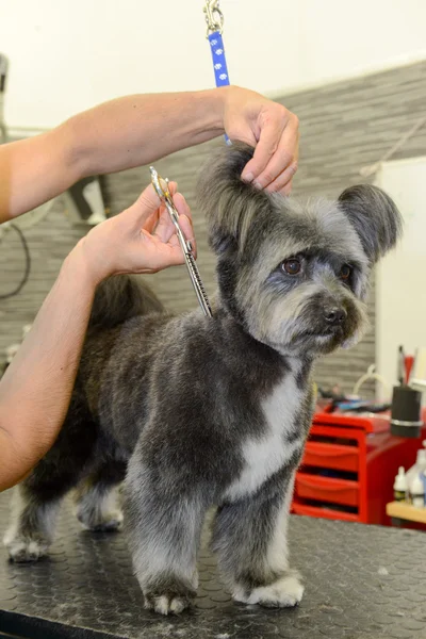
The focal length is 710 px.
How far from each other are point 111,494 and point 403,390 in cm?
110

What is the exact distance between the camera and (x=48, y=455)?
1.49 m

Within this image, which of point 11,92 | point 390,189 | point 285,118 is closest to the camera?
point 285,118

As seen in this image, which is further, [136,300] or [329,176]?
[329,176]

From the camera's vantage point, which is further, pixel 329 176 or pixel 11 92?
pixel 11 92

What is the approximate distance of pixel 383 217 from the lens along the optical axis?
1.25 metres

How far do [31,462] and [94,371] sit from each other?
47cm

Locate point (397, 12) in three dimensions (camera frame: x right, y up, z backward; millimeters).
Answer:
(714, 1187, -2740)

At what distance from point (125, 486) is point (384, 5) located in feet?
7.62

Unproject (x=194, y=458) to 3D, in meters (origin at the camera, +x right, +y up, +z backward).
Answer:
(-0.03, -0.22, -1.12)

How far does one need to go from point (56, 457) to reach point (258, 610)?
21.7 inches

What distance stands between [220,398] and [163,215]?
0.99ft

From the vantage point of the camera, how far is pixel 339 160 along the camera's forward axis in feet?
9.98

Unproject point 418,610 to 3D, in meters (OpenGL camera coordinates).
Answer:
(0.33, -0.47, -1.14)

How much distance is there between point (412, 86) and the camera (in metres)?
2.74

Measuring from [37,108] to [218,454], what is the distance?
3.20m

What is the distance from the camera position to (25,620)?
1.10 m

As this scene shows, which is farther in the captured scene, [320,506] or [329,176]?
[329,176]

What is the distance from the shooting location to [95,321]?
162cm

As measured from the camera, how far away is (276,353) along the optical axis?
118cm

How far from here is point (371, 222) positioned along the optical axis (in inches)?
49.5

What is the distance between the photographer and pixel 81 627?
1.05 metres

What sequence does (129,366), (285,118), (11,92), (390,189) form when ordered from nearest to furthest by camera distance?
(285,118), (129,366), (390,189), (11,92)
